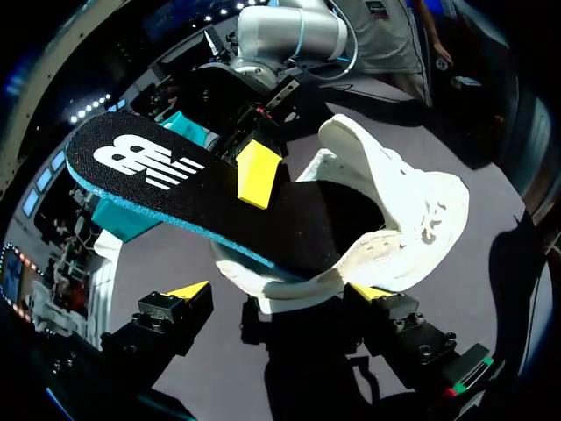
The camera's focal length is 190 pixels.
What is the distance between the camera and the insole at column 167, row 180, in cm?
7.7 cm, roughly.
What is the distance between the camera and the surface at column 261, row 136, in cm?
12.5 cm, roughly.
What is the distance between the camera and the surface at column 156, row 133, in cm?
8.1 cm, roughly.
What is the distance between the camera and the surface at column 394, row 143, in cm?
27.4 cm, roughly.
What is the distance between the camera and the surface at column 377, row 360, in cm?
12.6 cm, roughly.
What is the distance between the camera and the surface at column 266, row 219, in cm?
11.3 cm, roughly.
